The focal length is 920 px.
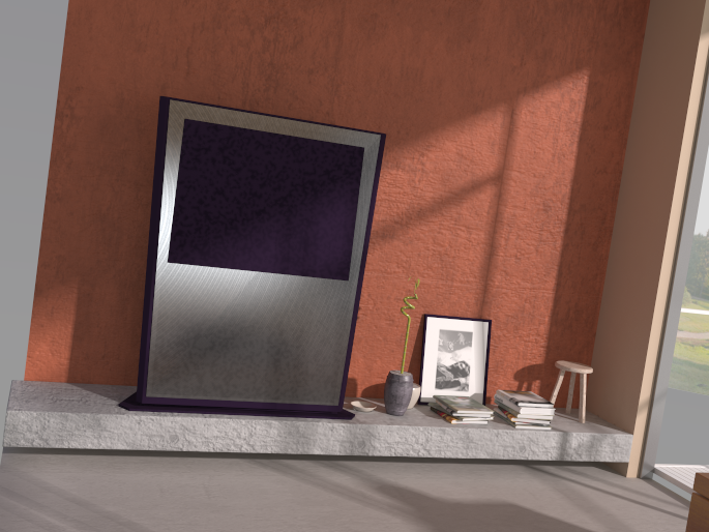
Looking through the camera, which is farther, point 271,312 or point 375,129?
point 375,129

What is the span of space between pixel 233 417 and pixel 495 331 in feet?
6.11

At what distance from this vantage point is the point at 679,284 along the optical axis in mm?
5494

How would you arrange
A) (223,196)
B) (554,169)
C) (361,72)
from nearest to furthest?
(223,196) < (361,72) < (554,169)

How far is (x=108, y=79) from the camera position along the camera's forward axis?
4.95 metres

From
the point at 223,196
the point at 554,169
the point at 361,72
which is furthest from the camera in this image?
the point at 554,169

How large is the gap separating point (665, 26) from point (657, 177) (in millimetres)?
976

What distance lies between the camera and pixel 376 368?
18.5 ft

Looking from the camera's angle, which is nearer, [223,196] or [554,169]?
[223,196]

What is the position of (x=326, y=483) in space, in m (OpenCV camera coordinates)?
(-0.14, 1.13, 4.81)

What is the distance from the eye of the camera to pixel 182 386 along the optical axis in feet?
15.7

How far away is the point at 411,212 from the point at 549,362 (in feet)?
4.63

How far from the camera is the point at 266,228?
4.87 metres

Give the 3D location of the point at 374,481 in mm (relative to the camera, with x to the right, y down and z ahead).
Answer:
(107, 1153, 4932)

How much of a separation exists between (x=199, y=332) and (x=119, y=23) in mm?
1684

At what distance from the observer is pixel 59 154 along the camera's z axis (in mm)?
4924

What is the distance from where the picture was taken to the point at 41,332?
5024 millimetres

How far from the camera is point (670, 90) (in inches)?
219

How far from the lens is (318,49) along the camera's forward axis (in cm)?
525

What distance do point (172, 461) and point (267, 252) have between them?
46.8 inches

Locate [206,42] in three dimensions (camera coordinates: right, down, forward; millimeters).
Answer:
(-804, -1218, 5067)

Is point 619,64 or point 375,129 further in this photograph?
point 619,64

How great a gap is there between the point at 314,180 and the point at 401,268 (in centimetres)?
95
